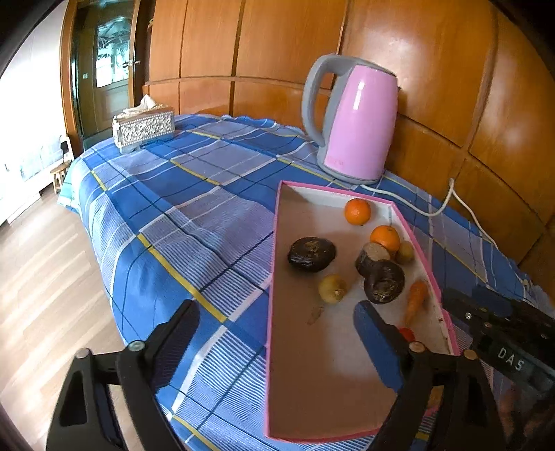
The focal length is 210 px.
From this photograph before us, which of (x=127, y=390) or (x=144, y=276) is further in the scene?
(x=144, y=276)

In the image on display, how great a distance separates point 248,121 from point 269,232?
0.555m

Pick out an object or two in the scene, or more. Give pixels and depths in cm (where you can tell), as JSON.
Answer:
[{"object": "silver tissue box", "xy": [144, 128], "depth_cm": 41.3}, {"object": "pink-rimmed tray", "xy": [278, 250]}, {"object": "dark round fruit", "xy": [384, 282], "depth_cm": 17.7}, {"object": "carrot", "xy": [415, 300], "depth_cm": 19.1}, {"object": "pink electric kettle", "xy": [353, 121], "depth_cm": 31.4}, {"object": "dark avocado", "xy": [311, 254], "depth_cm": 20.3}]

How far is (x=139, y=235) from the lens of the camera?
231 mm

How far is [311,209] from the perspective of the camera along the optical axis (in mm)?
302

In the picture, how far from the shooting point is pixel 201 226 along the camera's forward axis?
9.95 inches

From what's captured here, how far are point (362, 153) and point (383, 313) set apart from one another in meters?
0.288

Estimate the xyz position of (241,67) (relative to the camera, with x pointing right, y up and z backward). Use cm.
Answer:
(-12.1, 60.7, -55.5)

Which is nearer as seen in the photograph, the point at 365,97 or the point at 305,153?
the point at 365,97

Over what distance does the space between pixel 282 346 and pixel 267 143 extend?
475mm

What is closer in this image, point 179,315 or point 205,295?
point 179,315

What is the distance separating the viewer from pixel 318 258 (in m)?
0.200

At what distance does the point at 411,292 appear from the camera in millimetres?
198

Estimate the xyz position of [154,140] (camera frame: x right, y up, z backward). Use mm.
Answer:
(-326, 273, -460)

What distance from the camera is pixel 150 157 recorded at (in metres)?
0.404

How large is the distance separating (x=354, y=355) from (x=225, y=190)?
0.284m

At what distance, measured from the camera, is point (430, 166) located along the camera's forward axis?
0.417 meters

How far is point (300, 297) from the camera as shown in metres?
0.197
